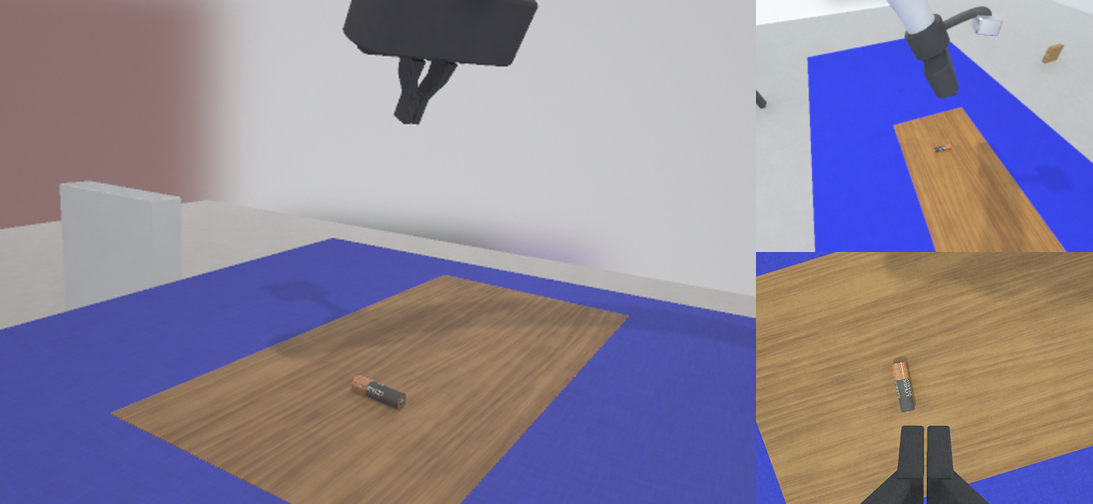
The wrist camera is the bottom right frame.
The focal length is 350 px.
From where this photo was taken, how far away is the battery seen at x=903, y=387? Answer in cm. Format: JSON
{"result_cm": 35.1}
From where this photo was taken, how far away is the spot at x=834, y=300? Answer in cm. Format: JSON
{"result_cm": 35.5}
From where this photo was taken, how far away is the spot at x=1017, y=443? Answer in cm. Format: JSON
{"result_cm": 37.4}
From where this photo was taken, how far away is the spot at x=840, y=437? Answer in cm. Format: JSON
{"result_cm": 37.0}
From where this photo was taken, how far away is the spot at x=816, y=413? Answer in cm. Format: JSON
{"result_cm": 36.7}
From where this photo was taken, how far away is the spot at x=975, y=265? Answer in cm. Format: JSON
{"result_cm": 35.4}
